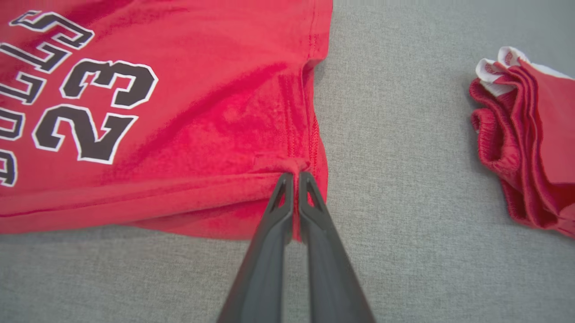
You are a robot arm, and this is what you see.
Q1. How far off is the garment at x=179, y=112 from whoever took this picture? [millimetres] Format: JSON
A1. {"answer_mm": 169}

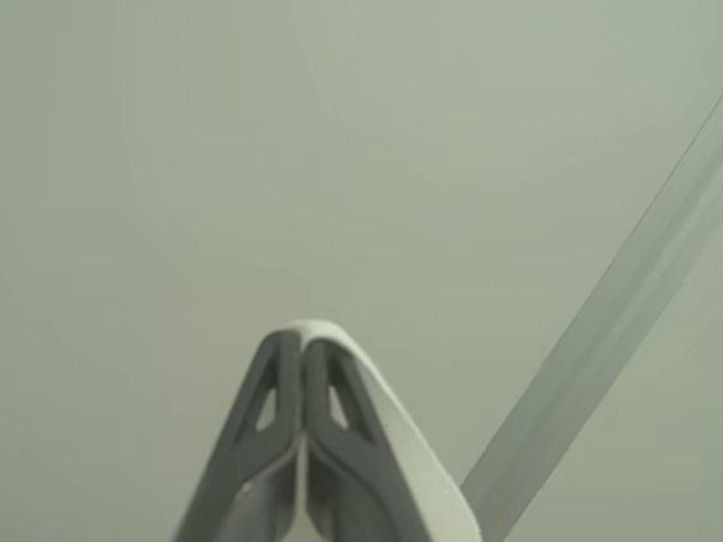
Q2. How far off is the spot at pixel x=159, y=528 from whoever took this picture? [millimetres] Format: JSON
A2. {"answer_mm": 476}

